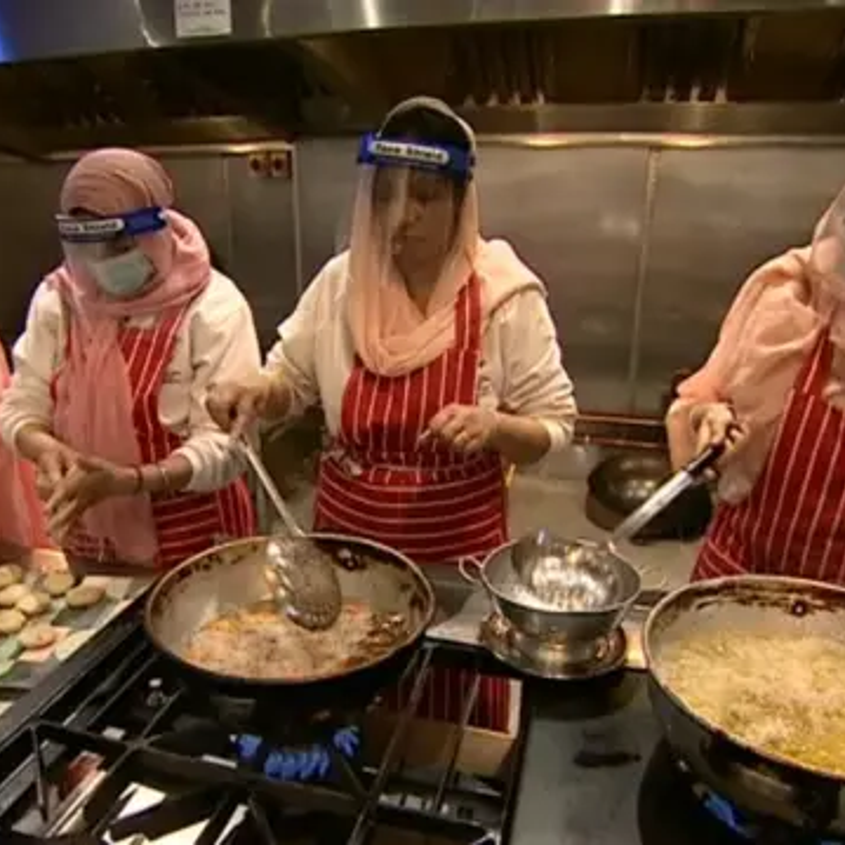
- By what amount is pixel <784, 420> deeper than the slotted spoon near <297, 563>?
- Pixel <784, 420> is farther by 0.29 m.
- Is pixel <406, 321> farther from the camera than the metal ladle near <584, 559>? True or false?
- true
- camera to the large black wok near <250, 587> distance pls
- The large black wok near <250, 587> sits about 1.22 m away.
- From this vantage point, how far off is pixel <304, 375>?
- The camera is 1.76 m from pixel <304, 375>.
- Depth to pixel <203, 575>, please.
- 1.19 m.
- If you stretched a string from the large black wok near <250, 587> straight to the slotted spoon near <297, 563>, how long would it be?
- 0.09 m or so.
